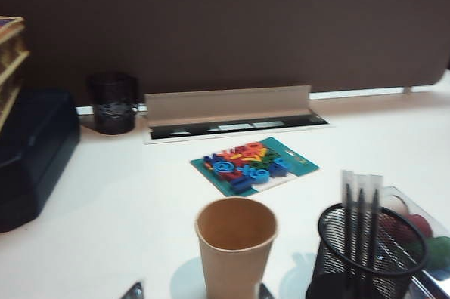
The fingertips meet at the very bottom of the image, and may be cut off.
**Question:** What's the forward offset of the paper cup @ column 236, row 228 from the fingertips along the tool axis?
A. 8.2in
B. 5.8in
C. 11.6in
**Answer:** A. 8.2in

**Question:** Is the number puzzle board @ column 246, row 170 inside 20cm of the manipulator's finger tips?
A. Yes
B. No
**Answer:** B. No

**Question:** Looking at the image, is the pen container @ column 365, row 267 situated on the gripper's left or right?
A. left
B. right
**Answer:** B. right

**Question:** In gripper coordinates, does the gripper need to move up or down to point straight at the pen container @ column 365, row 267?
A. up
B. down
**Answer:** B. down

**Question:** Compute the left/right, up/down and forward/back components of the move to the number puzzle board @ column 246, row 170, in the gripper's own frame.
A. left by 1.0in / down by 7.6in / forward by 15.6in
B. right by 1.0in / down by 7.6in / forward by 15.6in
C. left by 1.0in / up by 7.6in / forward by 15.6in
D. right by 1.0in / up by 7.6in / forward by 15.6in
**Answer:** B. right by 1.0in / down by 7.6in / forward by 15.6in

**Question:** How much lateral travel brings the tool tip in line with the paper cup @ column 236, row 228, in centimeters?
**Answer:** Right by 1.0cm.

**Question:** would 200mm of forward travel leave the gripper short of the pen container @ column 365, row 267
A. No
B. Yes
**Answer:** A. No

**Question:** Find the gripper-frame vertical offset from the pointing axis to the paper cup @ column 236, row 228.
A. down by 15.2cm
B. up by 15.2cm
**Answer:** A. down by 15.2cm

